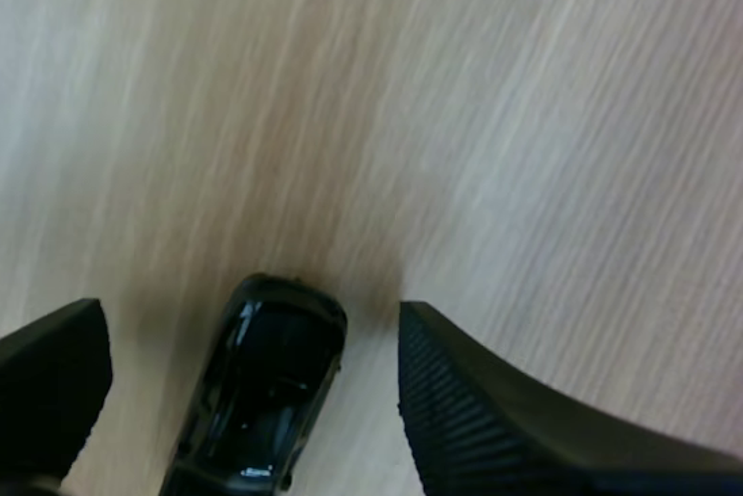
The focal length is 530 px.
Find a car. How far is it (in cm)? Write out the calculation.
Position in the image: (261, 388)
Endpoints: (201, 378), (314, 421)
Span in the image = sqrt((314 - 201)^2 + (421 - 378)^2) = 121 px
Real span ≈ 2.7 cm
Depth = focal length * real span / span in the image = 530 * 2.7 / 121 = 11.8 cm
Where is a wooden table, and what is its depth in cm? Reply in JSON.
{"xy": [283, 50], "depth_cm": 11.7}
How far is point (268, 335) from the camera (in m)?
0.11
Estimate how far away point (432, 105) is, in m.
0.12
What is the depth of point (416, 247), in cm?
12.7
